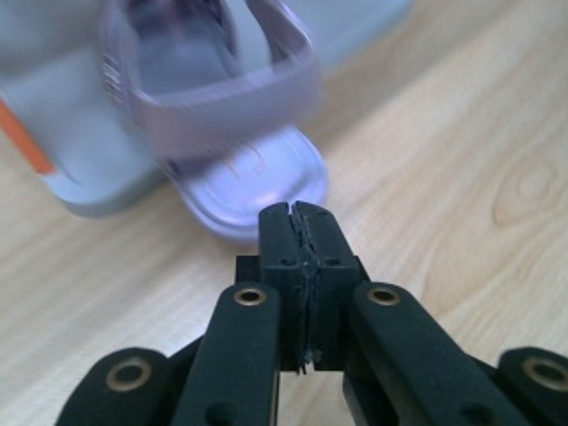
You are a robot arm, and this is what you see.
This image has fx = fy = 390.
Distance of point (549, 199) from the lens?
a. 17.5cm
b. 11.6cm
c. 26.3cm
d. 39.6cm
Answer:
a
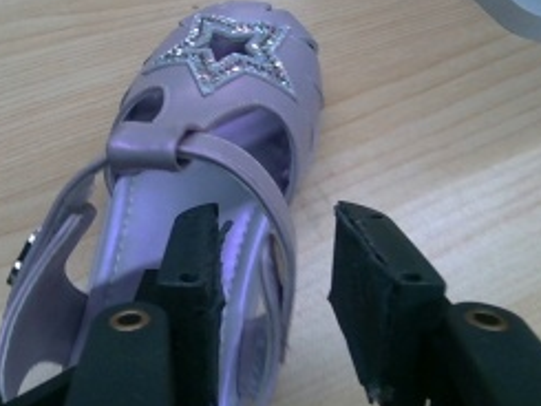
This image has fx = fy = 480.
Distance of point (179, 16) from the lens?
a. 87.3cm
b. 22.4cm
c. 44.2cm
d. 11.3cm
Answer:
b
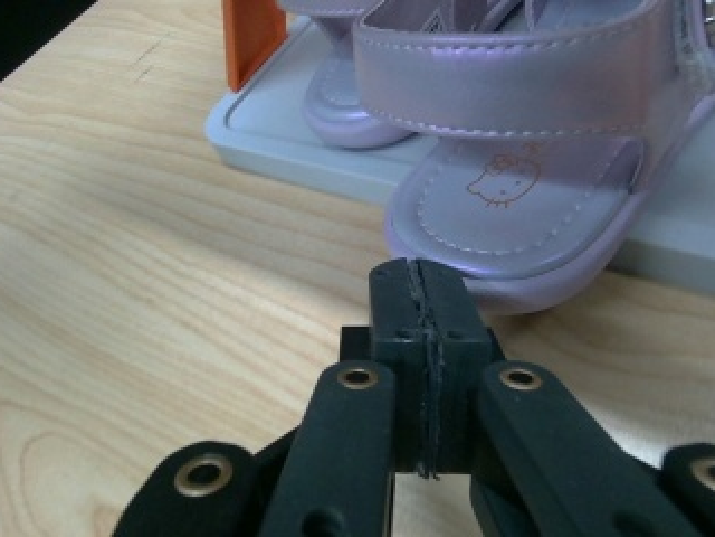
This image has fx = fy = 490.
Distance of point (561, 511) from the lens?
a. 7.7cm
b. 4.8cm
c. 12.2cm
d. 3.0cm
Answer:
b
